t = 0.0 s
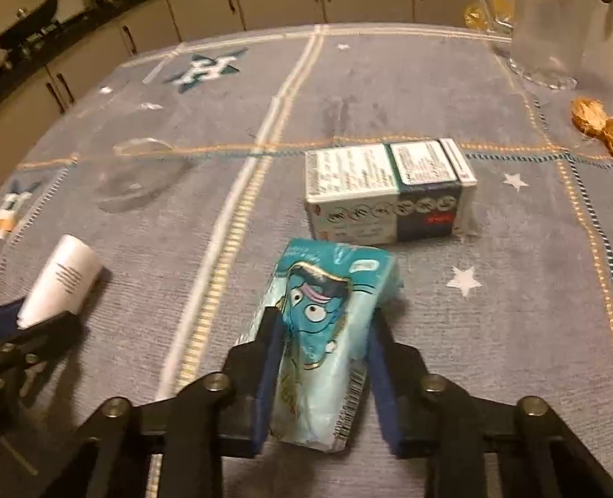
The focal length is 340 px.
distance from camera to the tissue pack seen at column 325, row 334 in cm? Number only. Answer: 11.1
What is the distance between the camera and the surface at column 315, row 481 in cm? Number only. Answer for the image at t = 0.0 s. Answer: 10.4
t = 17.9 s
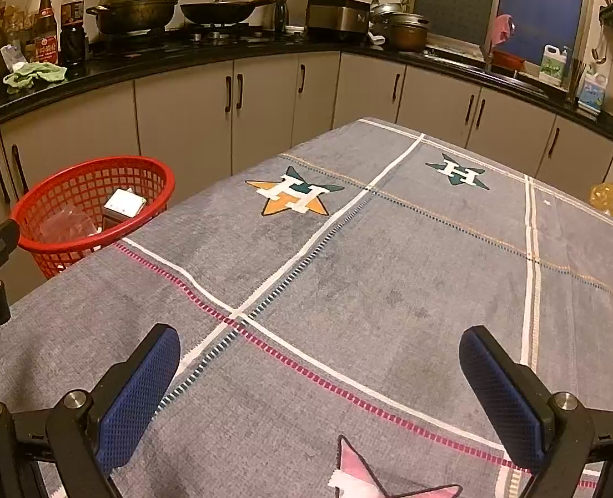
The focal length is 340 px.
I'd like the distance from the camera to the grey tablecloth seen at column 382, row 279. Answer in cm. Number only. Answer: 27.7
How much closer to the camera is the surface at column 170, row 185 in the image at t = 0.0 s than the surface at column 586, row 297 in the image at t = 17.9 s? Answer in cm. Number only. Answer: 5.6
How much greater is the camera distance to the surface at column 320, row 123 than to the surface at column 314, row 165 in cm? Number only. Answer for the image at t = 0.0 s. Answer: 7.9
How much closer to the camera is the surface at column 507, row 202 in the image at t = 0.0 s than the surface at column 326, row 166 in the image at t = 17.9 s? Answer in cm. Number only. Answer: 26.7
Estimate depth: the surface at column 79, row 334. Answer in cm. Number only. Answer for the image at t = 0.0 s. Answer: 15.2
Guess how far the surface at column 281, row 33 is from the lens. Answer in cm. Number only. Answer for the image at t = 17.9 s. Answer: 151.1
